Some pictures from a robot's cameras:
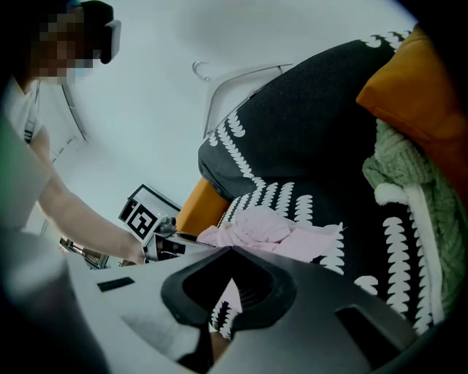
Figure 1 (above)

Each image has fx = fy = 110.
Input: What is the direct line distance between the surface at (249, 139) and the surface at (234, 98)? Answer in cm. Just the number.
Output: 13.8
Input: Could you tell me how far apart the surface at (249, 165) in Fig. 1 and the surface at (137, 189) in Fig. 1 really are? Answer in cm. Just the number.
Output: 165.3
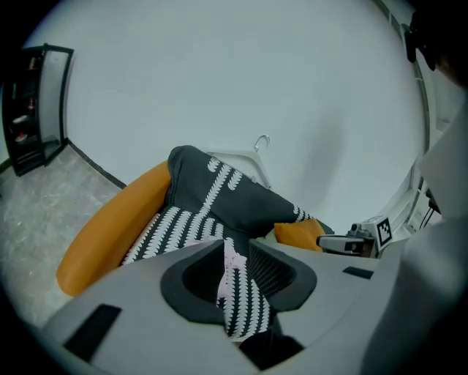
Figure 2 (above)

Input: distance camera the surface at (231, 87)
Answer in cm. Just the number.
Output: 36.7
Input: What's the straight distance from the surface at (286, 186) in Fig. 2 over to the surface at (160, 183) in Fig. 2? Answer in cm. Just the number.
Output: 59.6
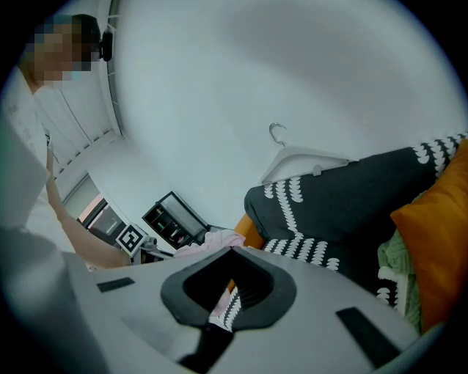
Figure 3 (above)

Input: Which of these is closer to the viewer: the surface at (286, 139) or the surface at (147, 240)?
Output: surface at (147, 240)
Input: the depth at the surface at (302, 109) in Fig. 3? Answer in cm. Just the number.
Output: 24.0
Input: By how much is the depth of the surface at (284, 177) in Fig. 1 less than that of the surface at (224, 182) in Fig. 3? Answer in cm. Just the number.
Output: 29.6
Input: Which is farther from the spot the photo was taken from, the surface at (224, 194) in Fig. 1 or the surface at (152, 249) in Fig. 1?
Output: surface at (224, 194) in Fig. 1
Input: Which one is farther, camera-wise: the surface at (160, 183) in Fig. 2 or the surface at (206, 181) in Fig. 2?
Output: surface at (206, 181) in Fig. 2
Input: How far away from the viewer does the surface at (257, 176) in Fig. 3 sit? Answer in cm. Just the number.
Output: 51.3
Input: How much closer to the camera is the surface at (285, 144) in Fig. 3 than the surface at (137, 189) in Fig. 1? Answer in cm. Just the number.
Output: 91.1
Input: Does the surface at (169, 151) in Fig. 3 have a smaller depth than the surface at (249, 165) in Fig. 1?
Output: No
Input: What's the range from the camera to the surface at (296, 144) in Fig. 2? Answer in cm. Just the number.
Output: 46.6
